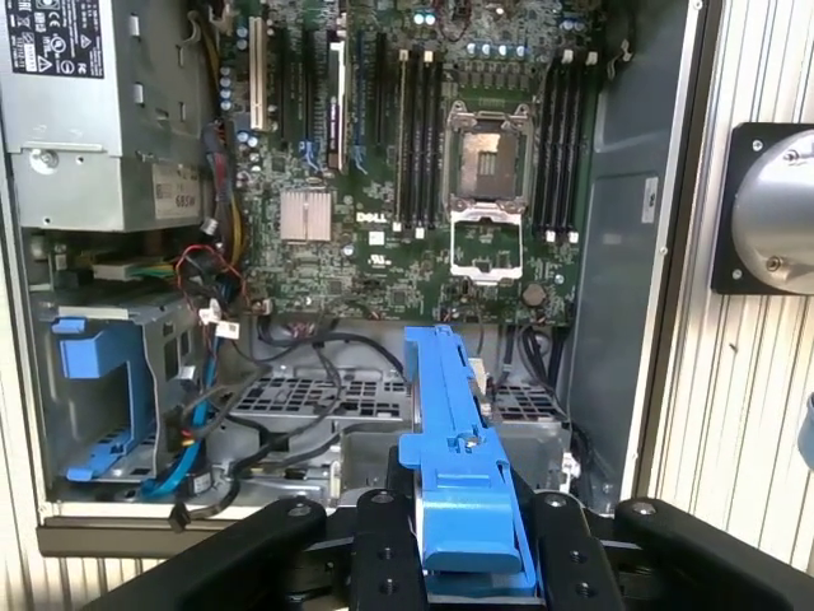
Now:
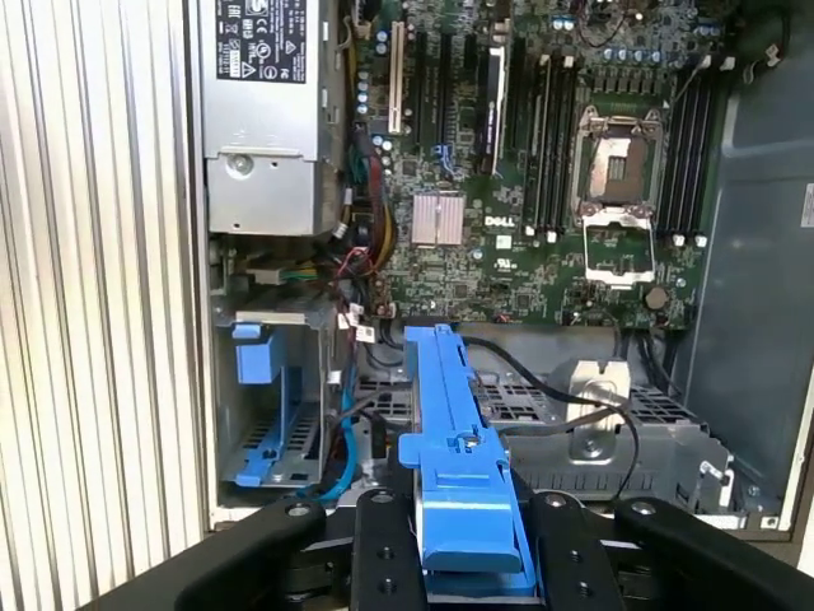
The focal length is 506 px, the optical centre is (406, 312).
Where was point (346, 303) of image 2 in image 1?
[208, 299]
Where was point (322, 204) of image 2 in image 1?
[153, 200]
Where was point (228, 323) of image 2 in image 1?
[52, 318]
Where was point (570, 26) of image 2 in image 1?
[432, 20]
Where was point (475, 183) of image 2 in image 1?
[344, 180]
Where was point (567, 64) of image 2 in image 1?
[427, 58]
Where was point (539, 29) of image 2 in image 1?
[403, 24]
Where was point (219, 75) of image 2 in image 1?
[15, 69]
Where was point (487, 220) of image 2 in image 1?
[359, 216]
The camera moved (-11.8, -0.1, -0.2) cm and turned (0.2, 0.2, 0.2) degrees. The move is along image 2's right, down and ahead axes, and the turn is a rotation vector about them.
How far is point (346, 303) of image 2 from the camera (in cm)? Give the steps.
In image 1: (208, 299)
Lens distortion: small
Without the rotation = (208, 299) rotated by (-0.2, -0.2, -0.2) degrees = (206, 301)
Disparity in x = 206 − 346 = -140 px
Pixels from centre = 206 − 406 = -200 px
Depth = (focal length × move right − pixels from centre × move ahead) ÷ disparity = (506 × (-11.8) − (-200) × (-0.2)) ÷ (-140) = (-5970.8 − 40) ÷ (-140) = -6010.8 ÷ (-140) = 42.9 cm
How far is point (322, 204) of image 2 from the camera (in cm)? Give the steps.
In image 1: (153, 200)
Lens distortion: small
Without the rotation = (153, 200) rotated by (-0.2, -0.2, -0.2) degrees = (151, 203)
Disparity in x = 151 − 322 = -171 px
Pixels from centre = 151 − 406 = -255 px
Depth = (focal length × move right − pixels from centre × move ahead) ÷ disparity = (506 × (-11.8) − (-255) × (-0.2)) ÷ (-171) = (-5970.8 − 51) ÷ (-171) = -6021.8 ÷ (-171) = 35.2 cm
